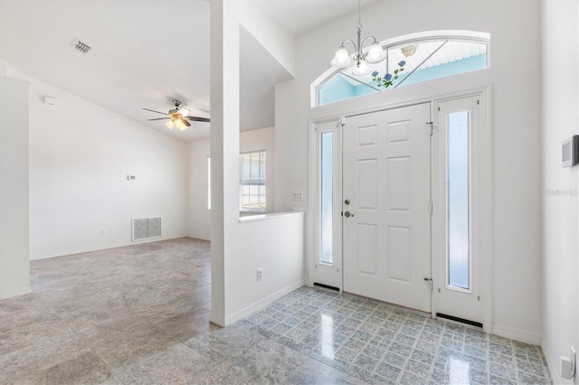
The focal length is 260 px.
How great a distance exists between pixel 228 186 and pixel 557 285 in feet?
8.22

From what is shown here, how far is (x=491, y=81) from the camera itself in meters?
2.30

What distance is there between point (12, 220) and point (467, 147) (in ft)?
16.9

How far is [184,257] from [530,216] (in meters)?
5.11

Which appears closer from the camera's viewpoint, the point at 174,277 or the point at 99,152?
the point at 174,277

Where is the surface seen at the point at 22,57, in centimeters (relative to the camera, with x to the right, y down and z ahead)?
(-427, -216, 420)

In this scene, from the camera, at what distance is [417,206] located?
271 centimetres

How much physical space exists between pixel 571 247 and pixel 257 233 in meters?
2.33

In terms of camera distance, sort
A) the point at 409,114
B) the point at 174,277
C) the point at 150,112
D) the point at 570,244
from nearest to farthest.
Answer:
the point at 570,244 → the point at 409,114 → the point at 174,277 → the point at 150,112

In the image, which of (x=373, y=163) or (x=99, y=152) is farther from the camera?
(x=99, y=152)

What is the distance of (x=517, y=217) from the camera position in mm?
2201

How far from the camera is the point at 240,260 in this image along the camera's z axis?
103 inches

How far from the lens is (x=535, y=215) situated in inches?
84.0

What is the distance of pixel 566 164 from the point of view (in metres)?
1.43

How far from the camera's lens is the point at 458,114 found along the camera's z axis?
2.50 metres

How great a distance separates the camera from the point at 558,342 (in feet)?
5.43

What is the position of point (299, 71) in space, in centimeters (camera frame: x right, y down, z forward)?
(14, -162, 353)

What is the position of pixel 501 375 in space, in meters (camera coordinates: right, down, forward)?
(1.43, 1.24, 1.78)

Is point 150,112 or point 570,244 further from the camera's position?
point 150,112

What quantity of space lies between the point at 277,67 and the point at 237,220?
6.87 feet

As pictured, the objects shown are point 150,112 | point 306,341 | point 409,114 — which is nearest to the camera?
point 306,341

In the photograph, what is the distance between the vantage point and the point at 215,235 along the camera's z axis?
252cm

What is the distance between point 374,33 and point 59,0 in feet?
11.7
